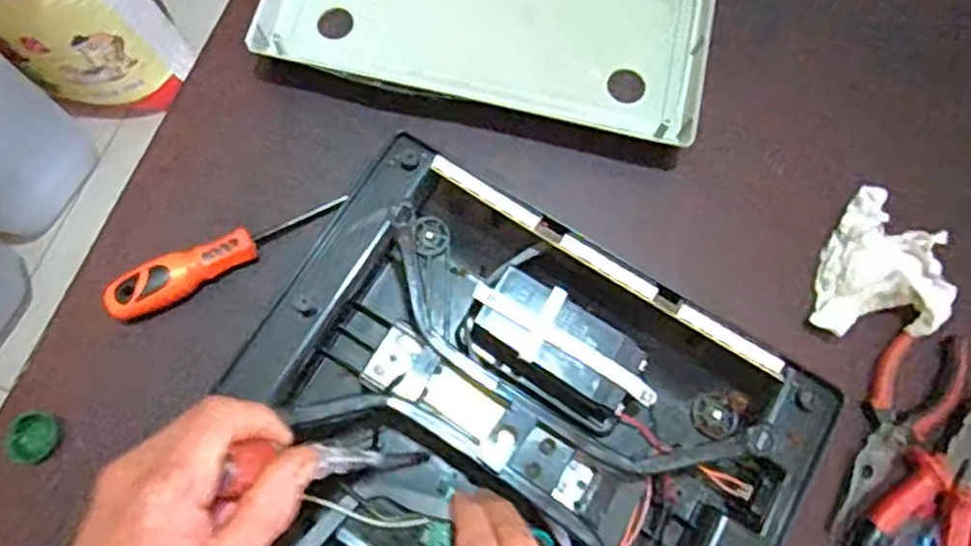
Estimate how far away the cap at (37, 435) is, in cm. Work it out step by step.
Edge pixels: (4, 438), (62, 438)
Physical size across the view ≈ 3.9 cm
Apparent size = 62 - 4 = 58 px
Focal length ≈ 750 px
Distance = focal length * physical size / apparent size = 750 * 3.9 / 58 = 50.4 cm
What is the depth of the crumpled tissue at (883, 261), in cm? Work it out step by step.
Edge pixels: (861, 186), (861, 319)
Physical size across the view ≈ 9.2 cm
Apparent size = 319 - 186 = 133 px
Distance = focal length * physical size / apparent size = 750 * 9.2 / 133 = 51.9 cm
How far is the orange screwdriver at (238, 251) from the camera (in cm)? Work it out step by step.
Edge pixels: (104, 309), (347, 198)
Physical size across the view ≈ 19.1 cm
Apparent size = sqrt((347 - 104)^2 + (309 - 198)^2) = 267 px
Distance = focal length * physical size / apparent size = 750 * 19.1 / 267 = 53.7 cm
